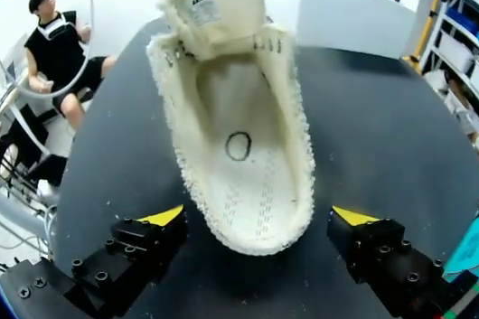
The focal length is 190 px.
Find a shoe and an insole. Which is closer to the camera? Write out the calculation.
Shoe: pixel (226, 78), depth: about 22.1 cm
Insole: pixel (250, 182), depth: about 14.0 cm
Depths: 14.0 < 22.1
Closer: insole
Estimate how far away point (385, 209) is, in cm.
13.9
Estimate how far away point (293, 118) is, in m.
0.11
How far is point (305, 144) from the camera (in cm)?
10.9
